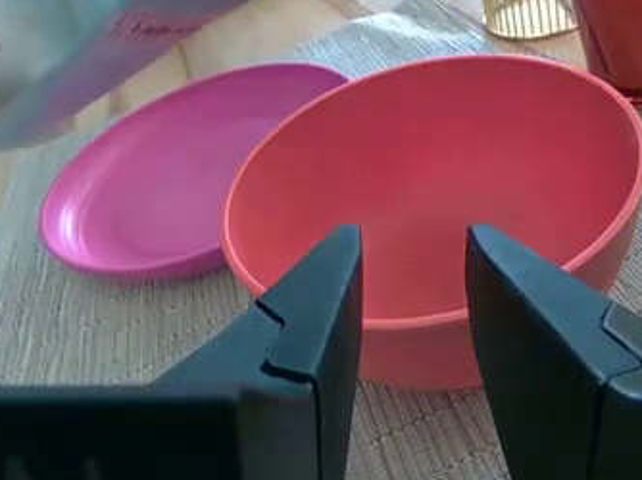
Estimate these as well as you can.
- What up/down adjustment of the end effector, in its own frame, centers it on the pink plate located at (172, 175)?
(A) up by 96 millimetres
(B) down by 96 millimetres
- B
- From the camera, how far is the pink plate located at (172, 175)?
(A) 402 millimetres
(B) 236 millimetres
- A
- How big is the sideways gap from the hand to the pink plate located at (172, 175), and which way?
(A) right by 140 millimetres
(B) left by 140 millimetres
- B
